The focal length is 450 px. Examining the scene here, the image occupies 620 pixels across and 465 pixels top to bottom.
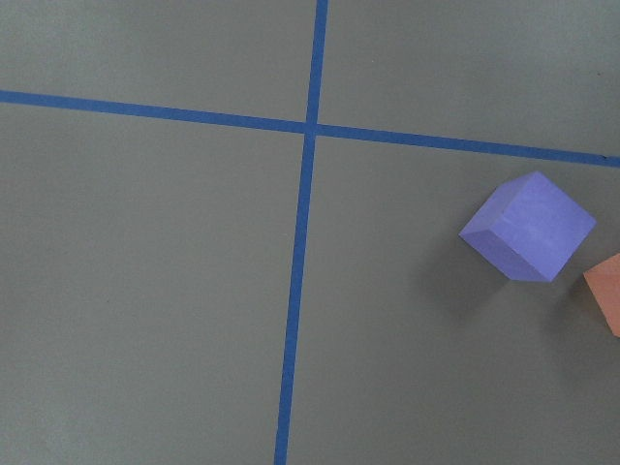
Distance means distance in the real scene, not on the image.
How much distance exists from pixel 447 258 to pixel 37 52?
0.389 metres

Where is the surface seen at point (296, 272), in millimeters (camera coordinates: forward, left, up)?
(378, 11, -32)

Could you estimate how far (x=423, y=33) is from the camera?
39.9 centimetres

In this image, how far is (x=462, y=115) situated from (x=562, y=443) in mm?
296

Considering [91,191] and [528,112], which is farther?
[528,112]

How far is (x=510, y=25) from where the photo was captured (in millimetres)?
404

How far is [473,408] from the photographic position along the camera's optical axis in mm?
381

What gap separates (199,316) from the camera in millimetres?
371

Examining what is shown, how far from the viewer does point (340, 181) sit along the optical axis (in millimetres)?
386

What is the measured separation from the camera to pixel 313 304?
378 millimetres

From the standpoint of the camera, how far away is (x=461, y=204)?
391 millimetres

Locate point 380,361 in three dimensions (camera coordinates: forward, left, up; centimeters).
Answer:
(37.9, -5.9, -10.7)

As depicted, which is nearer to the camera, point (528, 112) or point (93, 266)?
point (93, 266)

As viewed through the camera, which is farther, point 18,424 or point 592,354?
point 592,354

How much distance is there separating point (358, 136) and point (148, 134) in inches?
7.02

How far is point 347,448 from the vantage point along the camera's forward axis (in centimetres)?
37.3

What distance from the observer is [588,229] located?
1.101 feet

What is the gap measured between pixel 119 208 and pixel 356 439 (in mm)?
275

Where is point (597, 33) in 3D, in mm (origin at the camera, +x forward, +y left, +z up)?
(409, -263, 184)

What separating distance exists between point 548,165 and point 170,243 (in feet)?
1.101

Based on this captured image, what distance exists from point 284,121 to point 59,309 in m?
0.242
